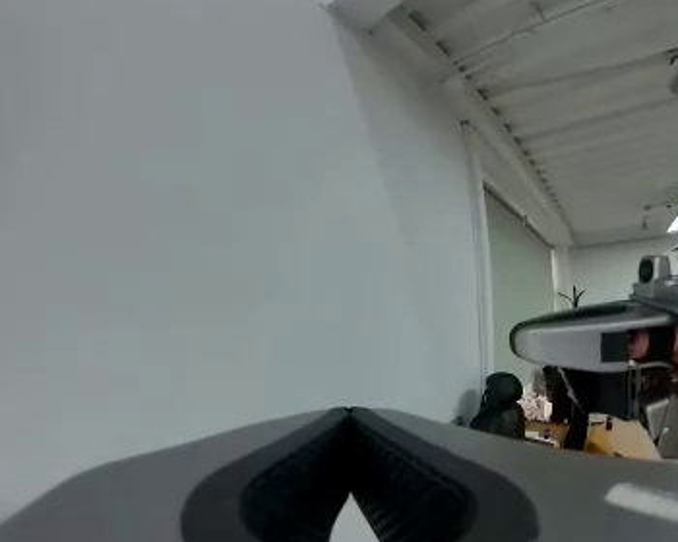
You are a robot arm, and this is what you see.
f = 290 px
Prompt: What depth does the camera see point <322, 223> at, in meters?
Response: Maybe 0.821 m.

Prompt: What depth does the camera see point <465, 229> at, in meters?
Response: Maybe 1.488 m.

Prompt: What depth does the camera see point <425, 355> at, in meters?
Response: Maybe 1.082 m.

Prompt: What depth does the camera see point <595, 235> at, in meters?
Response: Maybe 3.749 m.

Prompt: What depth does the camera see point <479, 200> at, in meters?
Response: Maybe 1.609 m.

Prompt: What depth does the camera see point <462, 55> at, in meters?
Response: Maybe 1.390 m.

